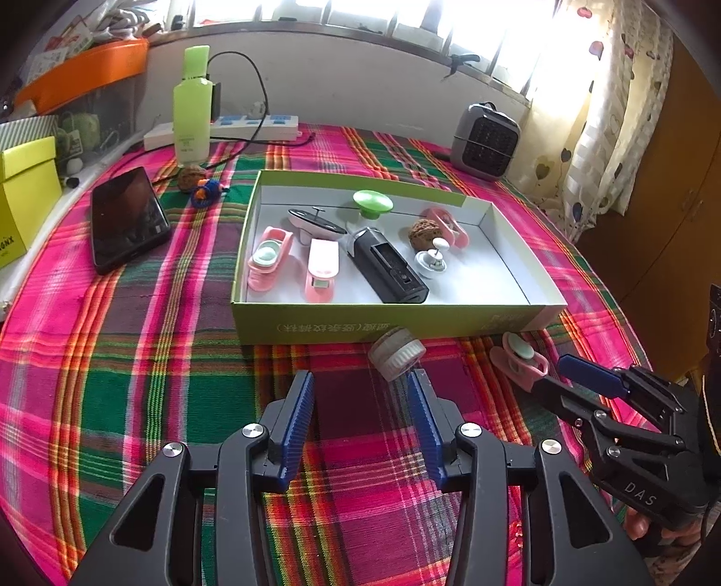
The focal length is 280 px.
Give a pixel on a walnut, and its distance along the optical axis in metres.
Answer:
(424, 232), 0.214 metres

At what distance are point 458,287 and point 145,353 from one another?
0.23 m

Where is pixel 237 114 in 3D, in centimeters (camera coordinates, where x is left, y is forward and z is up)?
(25.5, 43.2, 39.8)

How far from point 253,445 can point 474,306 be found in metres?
0.13

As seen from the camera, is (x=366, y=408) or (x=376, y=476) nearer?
(x=376, y=476)

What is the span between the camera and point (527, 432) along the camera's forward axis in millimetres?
144

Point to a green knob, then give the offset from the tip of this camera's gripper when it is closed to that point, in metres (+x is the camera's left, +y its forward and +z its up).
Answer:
(372, 203), offset (-0.010, 0.075, 0.115)

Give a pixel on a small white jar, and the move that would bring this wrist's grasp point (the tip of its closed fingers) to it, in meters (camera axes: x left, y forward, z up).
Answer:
(397,352), offset (-0.018, 0.004, 0.012)

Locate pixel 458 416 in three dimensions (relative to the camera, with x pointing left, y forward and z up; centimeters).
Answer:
(-3.3, 8.5, -3.7)

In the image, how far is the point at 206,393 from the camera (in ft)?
0.40

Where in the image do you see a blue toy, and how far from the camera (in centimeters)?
[205,189], 20.5 centimeters

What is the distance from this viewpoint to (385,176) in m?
0.31

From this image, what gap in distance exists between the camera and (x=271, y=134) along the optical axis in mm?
338

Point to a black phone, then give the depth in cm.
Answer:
(129, 219), 17.0 cm

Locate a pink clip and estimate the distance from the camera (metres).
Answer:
(521, 361), 0.157 metres

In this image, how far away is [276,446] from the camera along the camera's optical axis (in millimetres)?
72

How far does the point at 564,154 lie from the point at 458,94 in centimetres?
34.9

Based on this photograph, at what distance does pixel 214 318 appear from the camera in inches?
5.83

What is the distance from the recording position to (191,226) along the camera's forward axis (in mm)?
195

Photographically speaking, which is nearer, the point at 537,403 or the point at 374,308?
the point at 374,308

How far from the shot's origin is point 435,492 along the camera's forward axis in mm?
114

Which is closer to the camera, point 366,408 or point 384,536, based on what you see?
point 384,536

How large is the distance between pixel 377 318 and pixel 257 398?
0.07 meters
